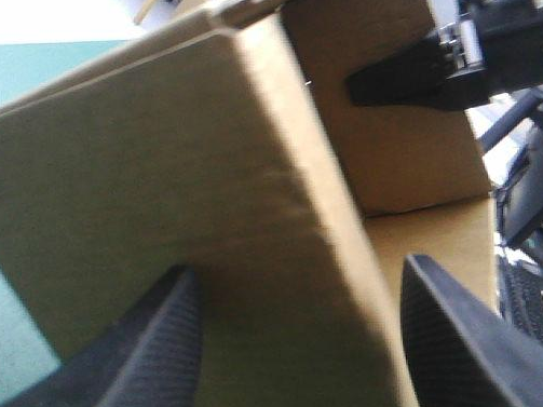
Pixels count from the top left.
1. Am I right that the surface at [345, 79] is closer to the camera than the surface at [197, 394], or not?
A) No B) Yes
A) No
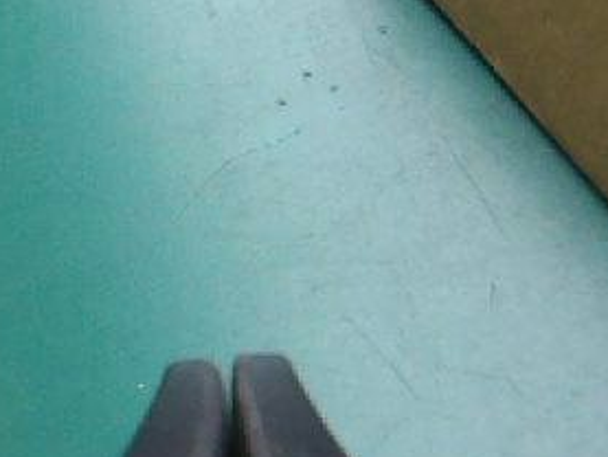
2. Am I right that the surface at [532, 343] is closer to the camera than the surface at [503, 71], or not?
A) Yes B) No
A) Yes
